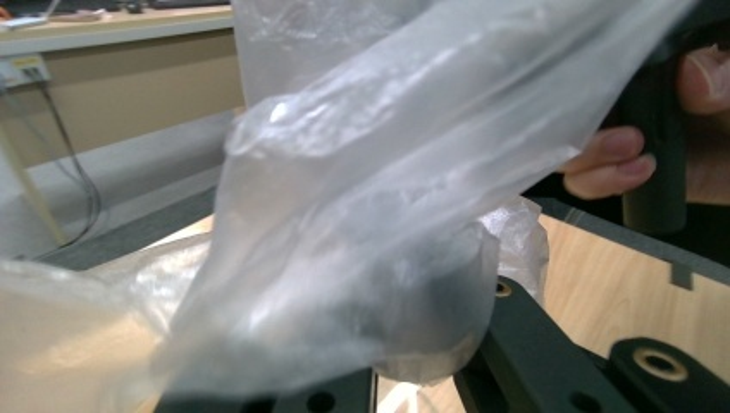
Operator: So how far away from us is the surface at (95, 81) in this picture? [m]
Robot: 1.28 metres
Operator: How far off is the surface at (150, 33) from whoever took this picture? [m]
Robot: 1.35 metres
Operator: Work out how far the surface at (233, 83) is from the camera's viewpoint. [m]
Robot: 1.71 metres
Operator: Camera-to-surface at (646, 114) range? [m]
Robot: 0.15 metres
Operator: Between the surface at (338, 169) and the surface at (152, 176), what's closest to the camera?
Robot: the surface at (338, 169)
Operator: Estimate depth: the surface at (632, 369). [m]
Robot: 0.05 metres
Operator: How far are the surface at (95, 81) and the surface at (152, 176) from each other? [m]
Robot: 0.64 metres
